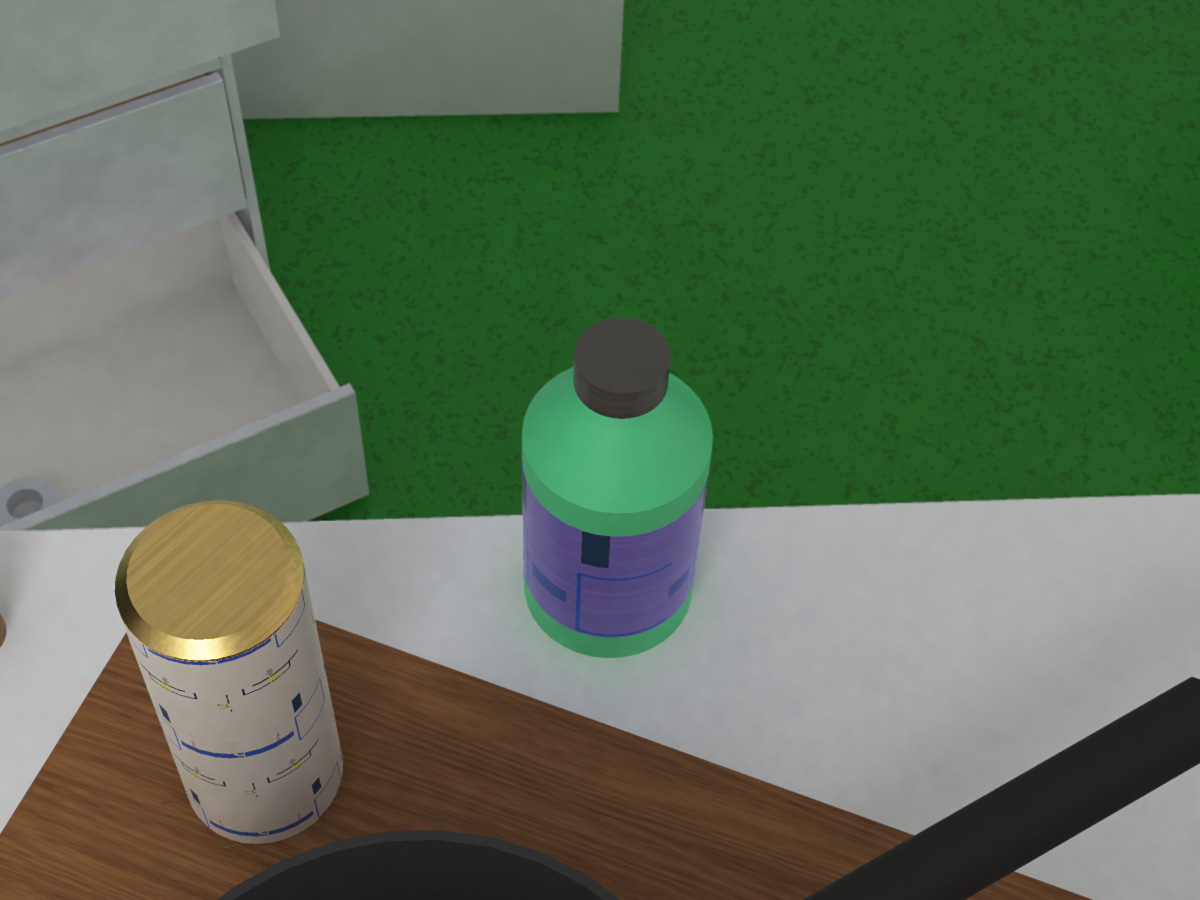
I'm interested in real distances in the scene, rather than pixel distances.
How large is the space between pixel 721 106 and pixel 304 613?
4.955ft

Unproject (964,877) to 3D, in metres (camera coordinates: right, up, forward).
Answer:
(0.099, -0.116, 0.486)

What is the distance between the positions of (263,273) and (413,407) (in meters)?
0.193

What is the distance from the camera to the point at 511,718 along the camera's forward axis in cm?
62.8

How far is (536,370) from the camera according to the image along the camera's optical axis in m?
1.727

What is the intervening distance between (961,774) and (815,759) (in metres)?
0.051

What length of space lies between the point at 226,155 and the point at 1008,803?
1.191 meters

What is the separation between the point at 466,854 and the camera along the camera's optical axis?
1.658 feet

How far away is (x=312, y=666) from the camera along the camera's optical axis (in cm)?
53.5

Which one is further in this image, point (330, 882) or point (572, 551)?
point (572, 551)

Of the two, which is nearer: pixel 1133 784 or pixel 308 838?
pixel 1133 784

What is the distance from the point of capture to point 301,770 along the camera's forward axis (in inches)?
22.25

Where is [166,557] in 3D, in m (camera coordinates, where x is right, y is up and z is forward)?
(-0.123, -0.030, 0.505)

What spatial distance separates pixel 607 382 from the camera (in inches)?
21.47

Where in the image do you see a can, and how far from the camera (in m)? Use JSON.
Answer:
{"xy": [234, 667], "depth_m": 0.498}

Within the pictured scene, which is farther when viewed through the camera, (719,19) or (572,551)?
(719,19)

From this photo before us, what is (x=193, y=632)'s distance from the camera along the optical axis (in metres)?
0.492

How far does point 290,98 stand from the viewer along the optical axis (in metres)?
1.890
